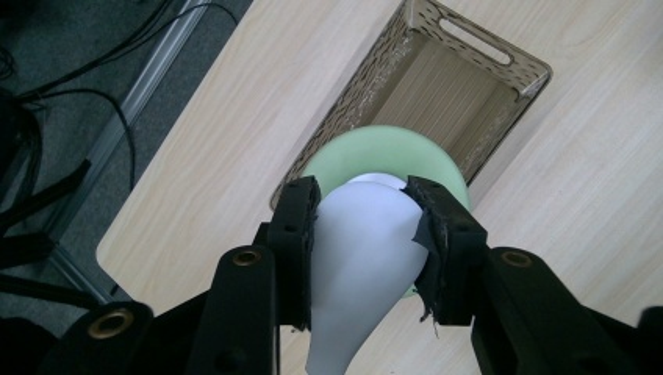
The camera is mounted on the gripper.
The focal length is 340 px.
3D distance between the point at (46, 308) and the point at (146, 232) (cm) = 121.9
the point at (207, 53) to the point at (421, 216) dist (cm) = 120.1
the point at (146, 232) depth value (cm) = 47.4
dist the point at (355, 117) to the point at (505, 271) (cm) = 35.8
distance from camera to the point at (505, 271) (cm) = 6.7
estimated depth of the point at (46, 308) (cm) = 128.0
